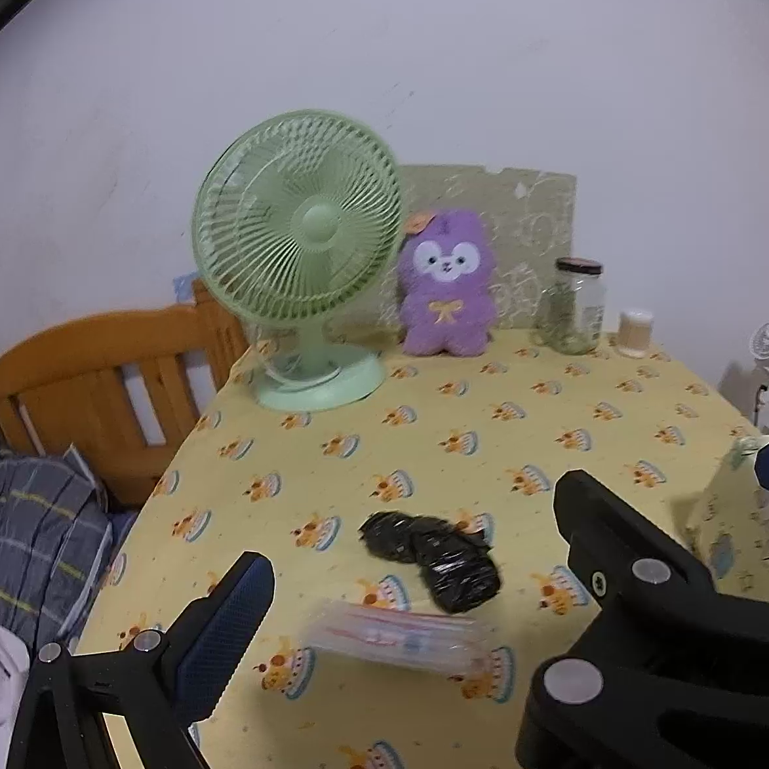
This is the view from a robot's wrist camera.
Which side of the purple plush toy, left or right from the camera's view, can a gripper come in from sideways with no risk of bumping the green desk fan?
right

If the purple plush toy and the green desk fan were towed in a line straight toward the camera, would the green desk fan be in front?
yes

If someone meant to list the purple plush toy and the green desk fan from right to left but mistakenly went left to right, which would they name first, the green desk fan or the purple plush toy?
the green desk fan

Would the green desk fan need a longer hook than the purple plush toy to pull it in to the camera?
no

